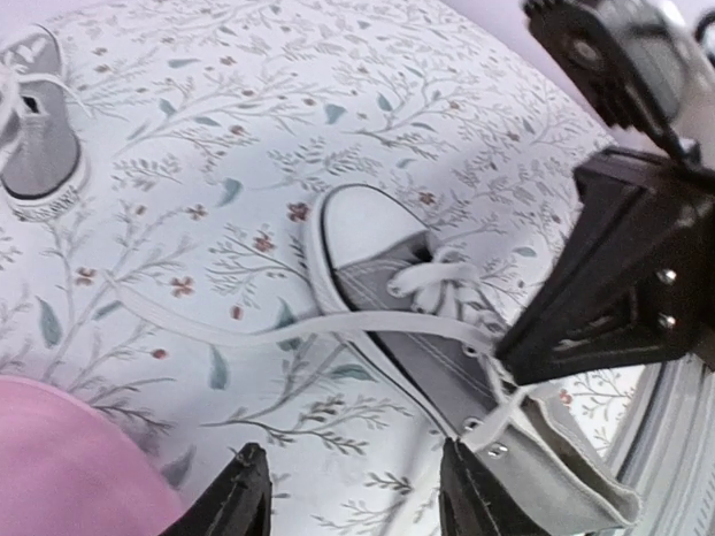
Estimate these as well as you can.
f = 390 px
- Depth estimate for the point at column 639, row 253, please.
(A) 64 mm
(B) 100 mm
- B
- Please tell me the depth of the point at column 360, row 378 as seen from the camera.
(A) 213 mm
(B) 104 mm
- A
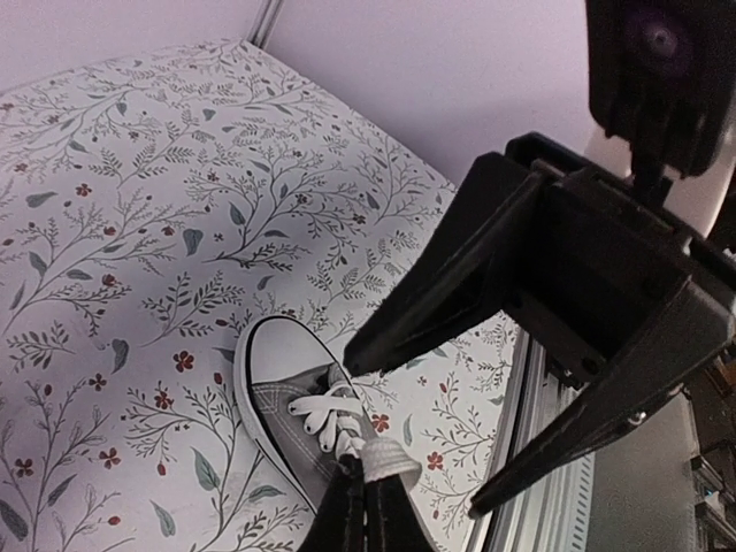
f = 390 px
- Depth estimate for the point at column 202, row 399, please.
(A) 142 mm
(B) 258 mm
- B
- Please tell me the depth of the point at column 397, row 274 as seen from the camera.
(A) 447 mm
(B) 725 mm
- A
